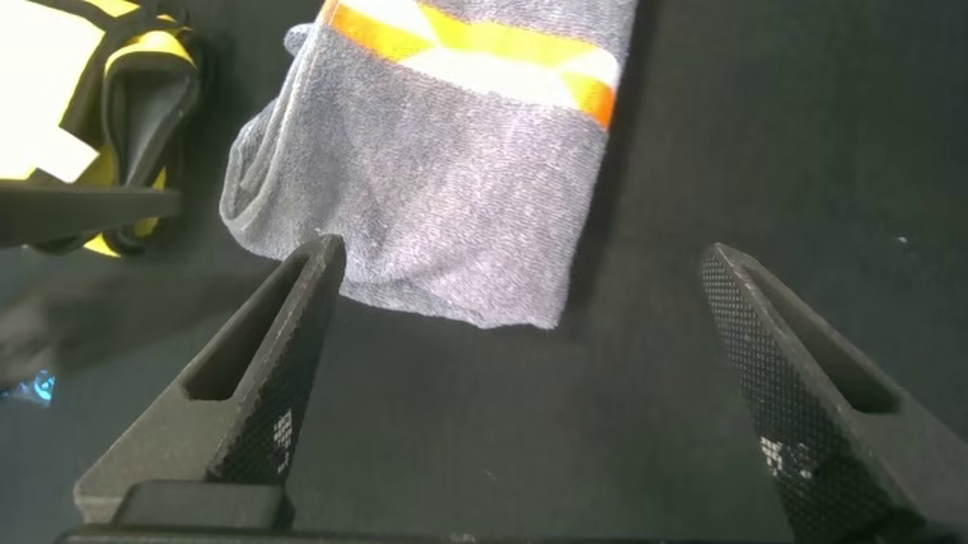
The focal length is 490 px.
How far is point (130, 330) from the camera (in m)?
0.329
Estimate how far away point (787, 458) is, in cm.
9.0
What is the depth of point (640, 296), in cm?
25.8
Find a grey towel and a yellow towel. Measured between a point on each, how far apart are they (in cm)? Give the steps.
Grey towel: pixel (452, 180), depth ~ 24.5 cm
Yellow towel: pixel (62, 91), depth ~ 27.9 cm
Offset across the image ~ 23.4 cm
Depth offset = 27.9 - 24.5 = 3.4 cm
Total distance = sqrt(offset across the image**2 + depth offset**2) = sqrt(23.4**2 + 3.4**2) = 23.6 cm
